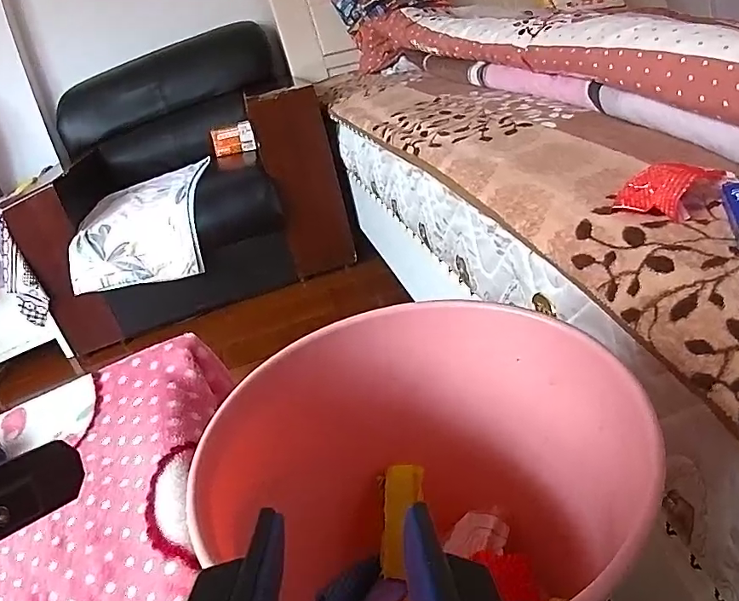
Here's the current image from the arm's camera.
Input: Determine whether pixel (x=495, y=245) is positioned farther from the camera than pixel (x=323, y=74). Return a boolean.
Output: False
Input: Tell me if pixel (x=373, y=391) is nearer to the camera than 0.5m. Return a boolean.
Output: True
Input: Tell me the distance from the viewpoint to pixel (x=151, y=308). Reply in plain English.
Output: The depth is 1.41m.
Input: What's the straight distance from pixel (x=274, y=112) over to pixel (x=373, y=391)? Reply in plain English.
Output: They're about 1.10m apart.
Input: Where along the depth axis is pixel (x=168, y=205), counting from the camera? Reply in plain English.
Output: Depth: 1.30m.
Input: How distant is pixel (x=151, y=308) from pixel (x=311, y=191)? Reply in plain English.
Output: Around 0.56m.
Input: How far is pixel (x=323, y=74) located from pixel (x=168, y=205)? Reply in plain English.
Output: ~0.82m
